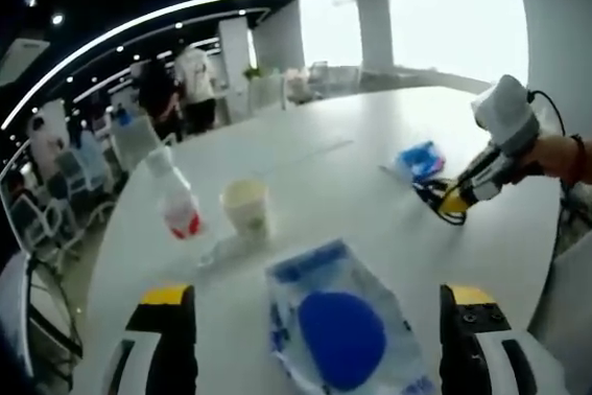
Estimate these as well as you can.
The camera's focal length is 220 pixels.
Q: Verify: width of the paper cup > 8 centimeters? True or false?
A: false
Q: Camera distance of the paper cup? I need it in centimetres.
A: 30.6
